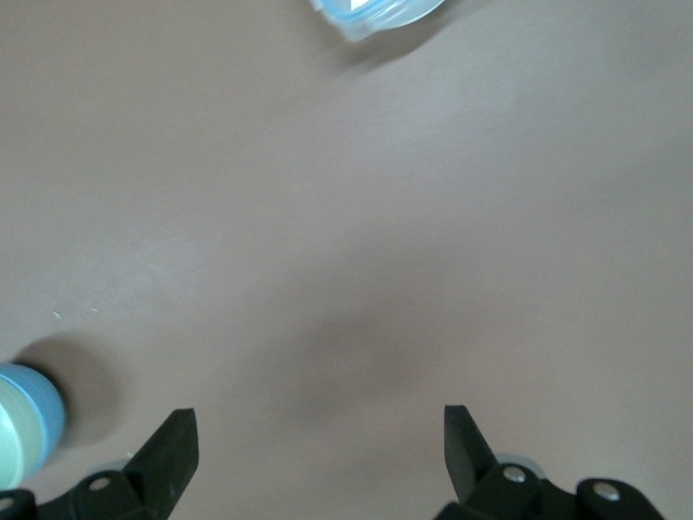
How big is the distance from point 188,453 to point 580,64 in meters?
0.404

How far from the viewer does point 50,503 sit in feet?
0.346

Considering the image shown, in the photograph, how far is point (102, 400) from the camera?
48.5cm

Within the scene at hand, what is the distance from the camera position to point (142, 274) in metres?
0.448

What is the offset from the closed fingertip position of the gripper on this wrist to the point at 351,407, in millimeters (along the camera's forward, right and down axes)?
(278, 13, 95)

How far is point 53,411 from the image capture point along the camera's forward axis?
45.9cm

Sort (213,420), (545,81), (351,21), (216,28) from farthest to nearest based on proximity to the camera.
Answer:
(213,420), (216,28), (545,81), (351,21)

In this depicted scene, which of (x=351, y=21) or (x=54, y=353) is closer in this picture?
(x=351, y=21)

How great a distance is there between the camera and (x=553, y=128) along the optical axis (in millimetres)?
366

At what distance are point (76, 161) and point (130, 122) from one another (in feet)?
0.249

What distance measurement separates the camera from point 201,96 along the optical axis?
0.404 meters

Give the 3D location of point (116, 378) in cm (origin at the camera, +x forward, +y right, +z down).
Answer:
(47.6, -26.7, 13.4)

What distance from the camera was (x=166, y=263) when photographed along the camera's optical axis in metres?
0.442

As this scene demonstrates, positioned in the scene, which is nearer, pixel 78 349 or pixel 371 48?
pixel 371 48

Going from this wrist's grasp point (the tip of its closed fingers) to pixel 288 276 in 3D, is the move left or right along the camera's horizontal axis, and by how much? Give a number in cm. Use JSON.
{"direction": "left", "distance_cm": 5.1}

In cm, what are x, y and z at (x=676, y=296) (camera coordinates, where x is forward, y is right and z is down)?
(37.6, 29.6, 3.1)

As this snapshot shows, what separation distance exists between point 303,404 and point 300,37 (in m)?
0.365

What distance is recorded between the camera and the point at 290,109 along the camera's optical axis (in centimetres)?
39.5

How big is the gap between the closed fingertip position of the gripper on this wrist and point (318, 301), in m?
0.264

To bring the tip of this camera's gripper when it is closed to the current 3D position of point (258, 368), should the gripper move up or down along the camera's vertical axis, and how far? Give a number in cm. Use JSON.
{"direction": "down", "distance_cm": 5.5}

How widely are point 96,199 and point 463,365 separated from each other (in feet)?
1.368

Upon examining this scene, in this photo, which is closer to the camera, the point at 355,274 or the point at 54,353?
the point at 355,274

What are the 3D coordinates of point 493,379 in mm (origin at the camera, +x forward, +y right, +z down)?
(413, 143, 117)

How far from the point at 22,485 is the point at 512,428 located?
0.601 meters

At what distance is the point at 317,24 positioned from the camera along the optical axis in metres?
0.377

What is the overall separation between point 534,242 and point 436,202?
9.7cm

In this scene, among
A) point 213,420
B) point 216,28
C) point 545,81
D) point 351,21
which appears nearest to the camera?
point 351,21
